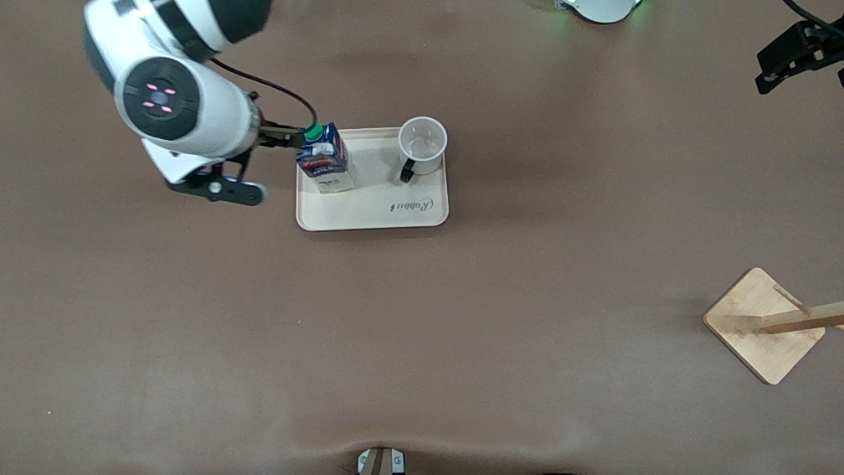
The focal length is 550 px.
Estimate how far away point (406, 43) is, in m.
1.241
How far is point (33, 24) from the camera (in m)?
1.295
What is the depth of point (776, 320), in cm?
99.4
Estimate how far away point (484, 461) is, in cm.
94.0
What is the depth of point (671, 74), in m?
1.216
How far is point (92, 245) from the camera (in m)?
1.107
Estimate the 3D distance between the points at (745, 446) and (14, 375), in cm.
131.1
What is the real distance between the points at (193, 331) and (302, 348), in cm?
21.2
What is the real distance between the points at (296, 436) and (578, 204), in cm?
69.3
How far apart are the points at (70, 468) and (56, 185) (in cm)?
55.0
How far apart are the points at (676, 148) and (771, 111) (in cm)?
23.7
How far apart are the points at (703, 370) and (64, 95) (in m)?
1.412
